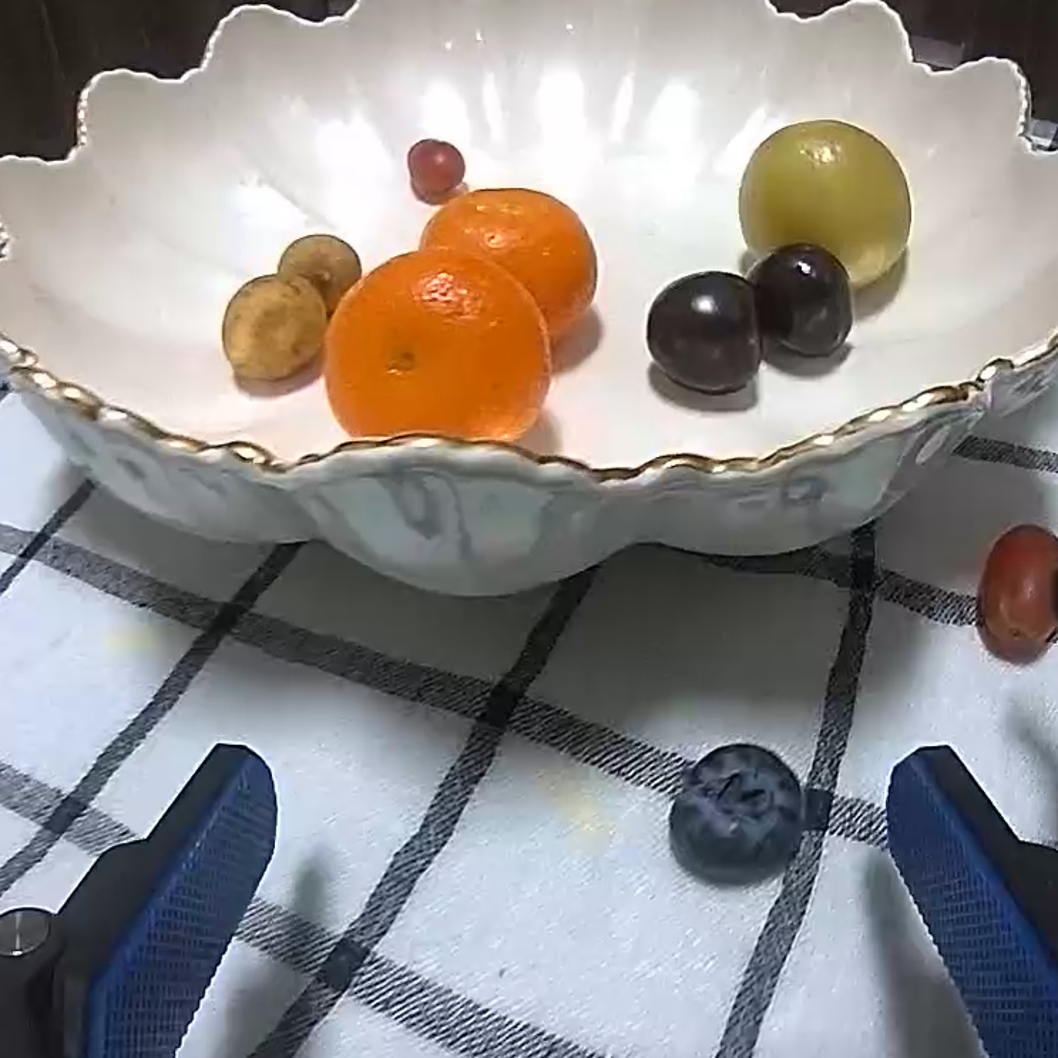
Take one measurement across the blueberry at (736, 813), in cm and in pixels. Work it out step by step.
Real size ≈ 2.2 cm
Edges: (669, 813), (808, 813)
Apparent size = 808 - 669 = 139 px
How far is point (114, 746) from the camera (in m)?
0.147
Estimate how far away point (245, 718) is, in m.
0.153
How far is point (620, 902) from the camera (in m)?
0.129
